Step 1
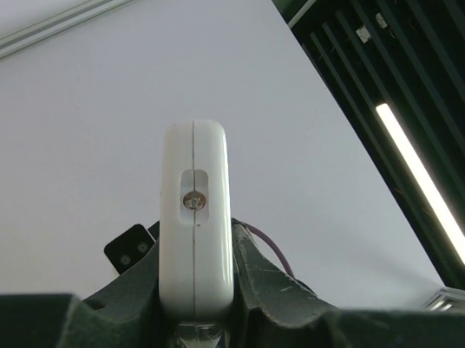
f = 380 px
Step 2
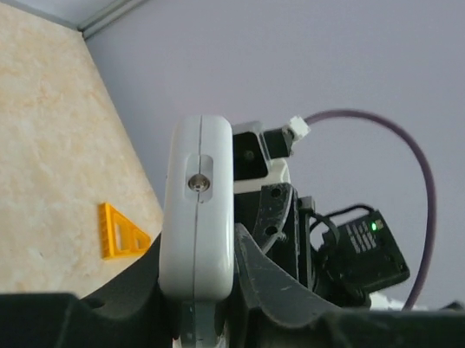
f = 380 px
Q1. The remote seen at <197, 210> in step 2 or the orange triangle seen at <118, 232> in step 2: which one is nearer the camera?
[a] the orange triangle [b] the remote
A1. b

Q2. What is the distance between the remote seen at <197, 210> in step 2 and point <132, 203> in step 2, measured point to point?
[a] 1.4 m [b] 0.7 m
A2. b

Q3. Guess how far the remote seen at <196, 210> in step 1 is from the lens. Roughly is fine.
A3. 0.1 m

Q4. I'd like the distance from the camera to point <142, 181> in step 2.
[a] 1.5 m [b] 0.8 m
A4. b

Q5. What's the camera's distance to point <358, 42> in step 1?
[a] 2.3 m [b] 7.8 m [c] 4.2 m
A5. a

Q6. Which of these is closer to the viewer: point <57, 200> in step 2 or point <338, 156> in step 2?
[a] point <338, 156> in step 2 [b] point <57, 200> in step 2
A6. b

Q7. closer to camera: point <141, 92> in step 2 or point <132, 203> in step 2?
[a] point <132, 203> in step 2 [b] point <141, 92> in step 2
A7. a

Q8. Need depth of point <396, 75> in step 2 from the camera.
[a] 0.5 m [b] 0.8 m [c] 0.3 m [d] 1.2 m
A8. b

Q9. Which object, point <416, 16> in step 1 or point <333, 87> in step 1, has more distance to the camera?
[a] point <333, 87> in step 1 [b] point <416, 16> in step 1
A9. a

